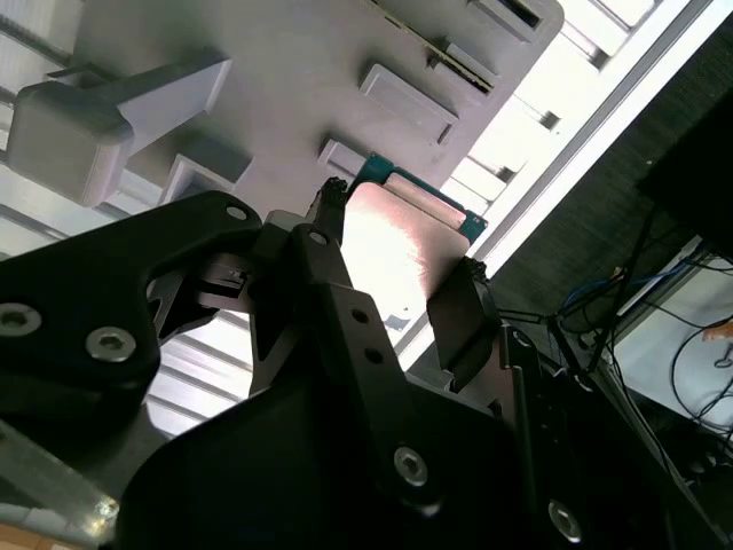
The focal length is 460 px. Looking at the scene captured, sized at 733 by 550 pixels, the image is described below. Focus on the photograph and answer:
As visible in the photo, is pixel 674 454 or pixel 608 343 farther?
pixel 674 454

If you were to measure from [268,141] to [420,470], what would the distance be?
0.243 m

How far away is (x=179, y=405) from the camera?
1.318 feet

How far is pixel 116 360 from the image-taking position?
62 mm

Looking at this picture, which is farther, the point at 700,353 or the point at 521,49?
the point at 700,353

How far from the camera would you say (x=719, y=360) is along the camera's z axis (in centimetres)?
127.1

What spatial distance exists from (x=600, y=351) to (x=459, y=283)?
1034 mm

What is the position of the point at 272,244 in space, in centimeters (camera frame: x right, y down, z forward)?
(-2.2, -0.7, 10.8)

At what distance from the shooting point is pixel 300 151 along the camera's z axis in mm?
274

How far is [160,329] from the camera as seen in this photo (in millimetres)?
94

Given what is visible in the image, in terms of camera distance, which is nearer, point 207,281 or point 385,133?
point 207,281

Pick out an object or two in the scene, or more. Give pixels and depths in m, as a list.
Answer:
- cpu [403,243]: 0.146 m
- grey holder plate [288,69]: 0.250 m

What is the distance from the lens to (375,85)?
0.798 feet

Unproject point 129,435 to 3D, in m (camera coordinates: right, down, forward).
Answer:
(-0.033, 0.023, 0.063)

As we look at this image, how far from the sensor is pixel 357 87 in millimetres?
254

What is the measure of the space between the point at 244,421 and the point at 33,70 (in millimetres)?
294

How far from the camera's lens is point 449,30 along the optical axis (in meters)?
0.237

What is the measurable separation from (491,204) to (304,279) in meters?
0.229
